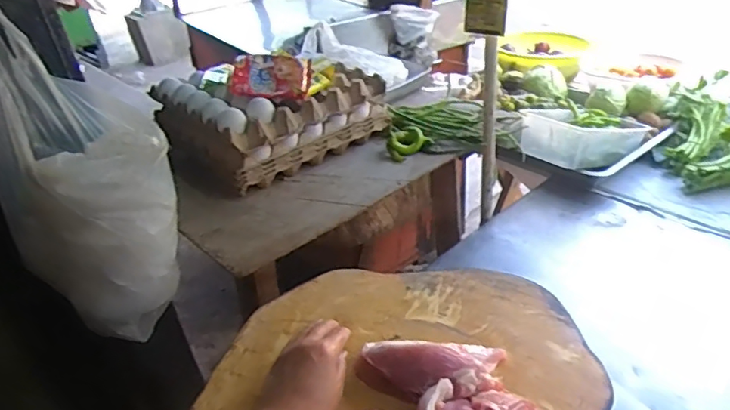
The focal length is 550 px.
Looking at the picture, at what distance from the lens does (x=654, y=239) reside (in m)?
0.886

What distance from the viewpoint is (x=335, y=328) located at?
62.2 centimetres

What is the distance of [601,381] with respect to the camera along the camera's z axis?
56.6 cm

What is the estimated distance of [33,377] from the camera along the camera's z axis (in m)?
0.991

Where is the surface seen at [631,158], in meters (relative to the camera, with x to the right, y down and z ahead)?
(0.531, -0.094, 1.066)

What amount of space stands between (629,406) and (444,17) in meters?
1.043

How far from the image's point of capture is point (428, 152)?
89.5 centimetres

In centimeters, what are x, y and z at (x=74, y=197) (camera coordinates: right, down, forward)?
(-33.2, -0.9, 65.1)

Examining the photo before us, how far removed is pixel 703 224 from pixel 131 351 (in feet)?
3.521

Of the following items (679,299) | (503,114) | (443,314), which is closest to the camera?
(443,314)

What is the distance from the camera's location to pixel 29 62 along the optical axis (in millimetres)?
740

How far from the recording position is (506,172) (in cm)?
154.7

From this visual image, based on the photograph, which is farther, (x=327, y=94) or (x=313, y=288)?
(x=327, y=94)

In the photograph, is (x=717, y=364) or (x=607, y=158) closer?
(x=717, y=364)

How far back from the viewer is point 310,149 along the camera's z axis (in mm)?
863

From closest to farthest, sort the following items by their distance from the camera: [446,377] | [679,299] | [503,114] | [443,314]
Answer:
[446,377]
[443,314]
[679,299]
[503,114]

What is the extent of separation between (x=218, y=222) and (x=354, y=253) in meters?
0.781

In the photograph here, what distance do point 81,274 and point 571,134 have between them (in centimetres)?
80.3

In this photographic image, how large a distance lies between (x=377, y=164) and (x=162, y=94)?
14.67 inches

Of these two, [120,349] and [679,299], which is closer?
[679,299]

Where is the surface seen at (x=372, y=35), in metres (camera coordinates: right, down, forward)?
(0.021, -0.416, 1.343)

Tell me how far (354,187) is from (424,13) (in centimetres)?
68.6

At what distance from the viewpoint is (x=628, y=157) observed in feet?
3.481
